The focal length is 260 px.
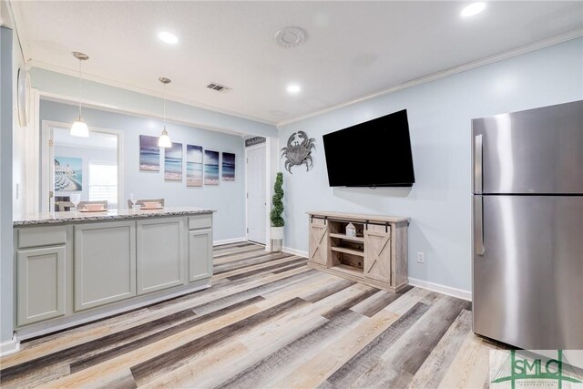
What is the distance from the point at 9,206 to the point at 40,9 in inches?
58.5

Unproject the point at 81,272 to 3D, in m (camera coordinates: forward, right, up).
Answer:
(2.24, -1.81, -0.68)

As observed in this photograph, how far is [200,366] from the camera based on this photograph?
5.69 ft

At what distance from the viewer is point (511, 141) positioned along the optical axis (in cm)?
182

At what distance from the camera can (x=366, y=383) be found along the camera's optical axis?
1.58m

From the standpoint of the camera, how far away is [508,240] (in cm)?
184

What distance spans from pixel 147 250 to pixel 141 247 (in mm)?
68

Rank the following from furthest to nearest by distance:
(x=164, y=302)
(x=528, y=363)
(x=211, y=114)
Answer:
(x=211, y=114) > (x=164, y=302) > (x=528, y=363)

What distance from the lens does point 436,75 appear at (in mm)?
2955

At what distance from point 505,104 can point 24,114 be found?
452 cm

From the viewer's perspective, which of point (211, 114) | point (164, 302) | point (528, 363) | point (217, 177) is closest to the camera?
point (528, 363)

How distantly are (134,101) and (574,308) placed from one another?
15.1ft

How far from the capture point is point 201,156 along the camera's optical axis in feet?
17.5

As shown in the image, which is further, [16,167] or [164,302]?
[164,302]

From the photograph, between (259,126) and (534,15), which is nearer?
(534,15)

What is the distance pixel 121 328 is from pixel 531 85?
4.27 metres

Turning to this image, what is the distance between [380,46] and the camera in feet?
7.95

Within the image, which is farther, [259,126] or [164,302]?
[259,126]

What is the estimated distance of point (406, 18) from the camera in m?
2.04

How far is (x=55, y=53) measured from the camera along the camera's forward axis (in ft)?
8.40

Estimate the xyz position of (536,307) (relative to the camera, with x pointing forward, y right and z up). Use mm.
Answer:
(1734, 1634, -755)

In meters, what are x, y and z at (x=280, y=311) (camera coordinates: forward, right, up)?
(2.52, -0.11, -1.13)

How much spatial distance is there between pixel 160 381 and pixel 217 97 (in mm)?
3330
